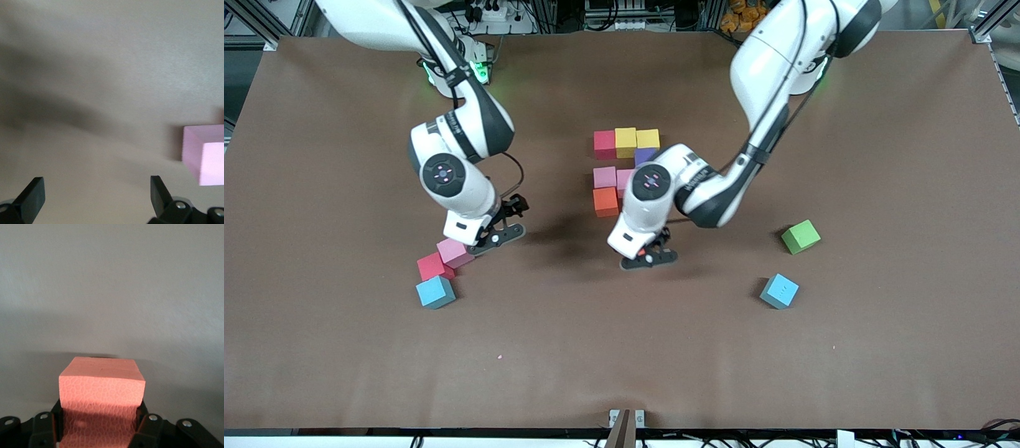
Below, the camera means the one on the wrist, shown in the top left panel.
To bring the tool in line with the loose pink cube at 218,154, nudge it right.
In the gripper's forward direction, the gap from the tips to the loose pink cube at 218,154 measures 53 mm.
